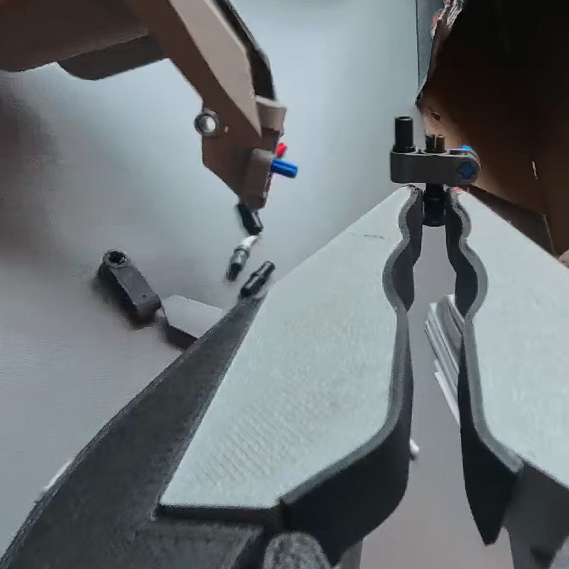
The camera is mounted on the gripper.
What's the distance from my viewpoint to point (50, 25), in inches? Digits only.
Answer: 6.4
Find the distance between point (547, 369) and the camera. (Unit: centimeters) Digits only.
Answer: 7.6
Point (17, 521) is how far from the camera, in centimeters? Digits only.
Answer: 16.6
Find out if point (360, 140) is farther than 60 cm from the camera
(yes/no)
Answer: no
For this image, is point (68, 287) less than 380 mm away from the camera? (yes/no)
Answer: yes
